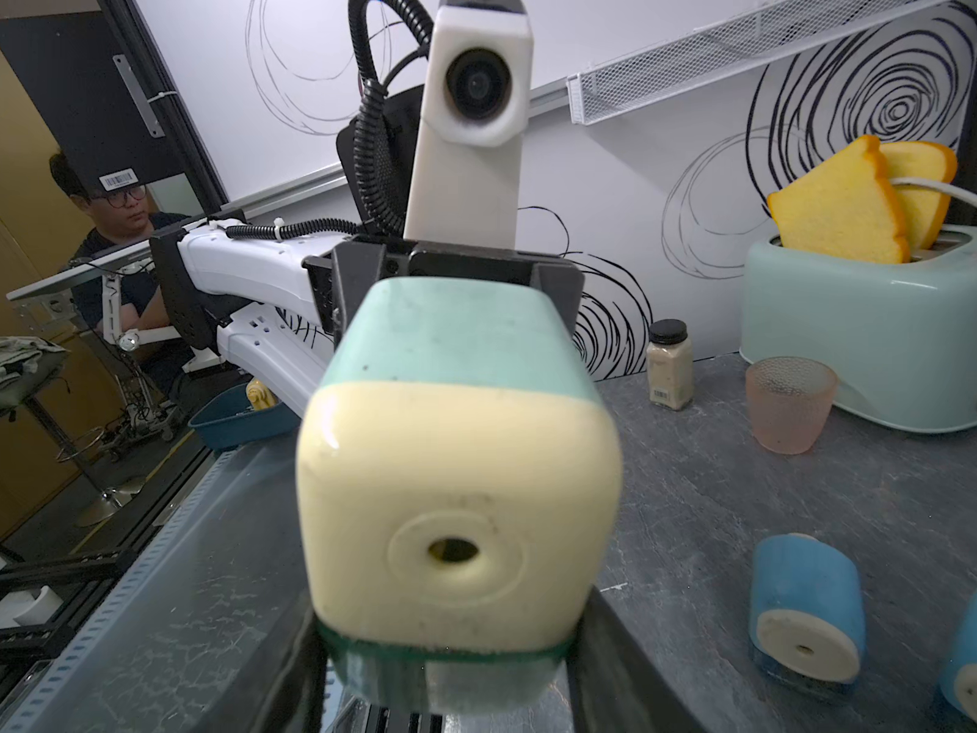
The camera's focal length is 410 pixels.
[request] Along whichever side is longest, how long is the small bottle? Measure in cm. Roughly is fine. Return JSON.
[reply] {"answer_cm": 11}
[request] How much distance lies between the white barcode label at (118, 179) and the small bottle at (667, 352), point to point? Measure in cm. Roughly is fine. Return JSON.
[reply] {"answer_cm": 90}
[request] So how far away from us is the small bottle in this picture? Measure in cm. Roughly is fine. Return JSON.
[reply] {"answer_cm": 51}
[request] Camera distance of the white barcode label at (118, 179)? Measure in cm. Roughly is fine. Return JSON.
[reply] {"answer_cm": 69}
